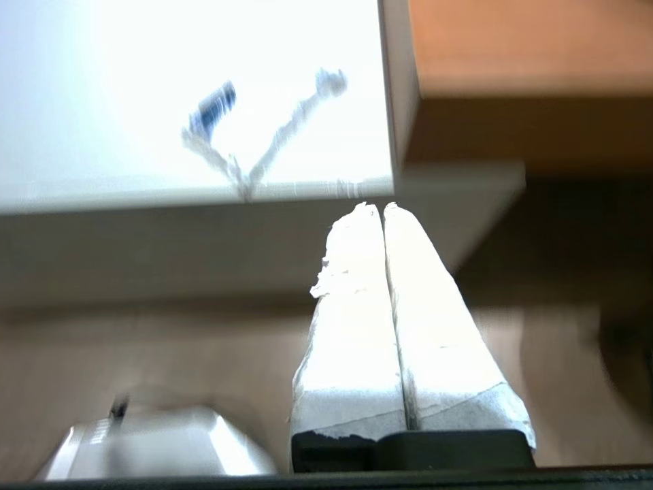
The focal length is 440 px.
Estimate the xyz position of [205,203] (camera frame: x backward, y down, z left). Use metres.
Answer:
(-0.526, -0.050, 0.143)

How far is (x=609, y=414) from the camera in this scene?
1030 mm

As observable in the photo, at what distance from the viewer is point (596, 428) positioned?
1.019 metres

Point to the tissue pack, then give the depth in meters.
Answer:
(212, 111), 0.537 meters

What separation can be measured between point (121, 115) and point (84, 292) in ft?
1.720

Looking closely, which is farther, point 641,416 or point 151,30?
point 641,416

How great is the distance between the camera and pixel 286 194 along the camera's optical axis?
515mm

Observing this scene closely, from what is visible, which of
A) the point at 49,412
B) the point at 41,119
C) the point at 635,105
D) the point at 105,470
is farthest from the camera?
the point at 49,412

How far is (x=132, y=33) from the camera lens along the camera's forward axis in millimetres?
579

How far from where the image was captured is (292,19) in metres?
0.586

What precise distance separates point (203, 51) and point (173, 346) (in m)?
0.720

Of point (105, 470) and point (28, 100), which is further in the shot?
point (105, 470)

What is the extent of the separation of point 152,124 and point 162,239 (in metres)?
0.175

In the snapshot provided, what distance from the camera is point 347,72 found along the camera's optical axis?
55.8 cm

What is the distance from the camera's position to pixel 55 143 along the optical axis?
0.524 meters

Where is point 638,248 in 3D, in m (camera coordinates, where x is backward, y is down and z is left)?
(-1.156, 0.008, -0.856)

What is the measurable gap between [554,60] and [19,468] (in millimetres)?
1250

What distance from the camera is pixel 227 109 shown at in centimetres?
53.8
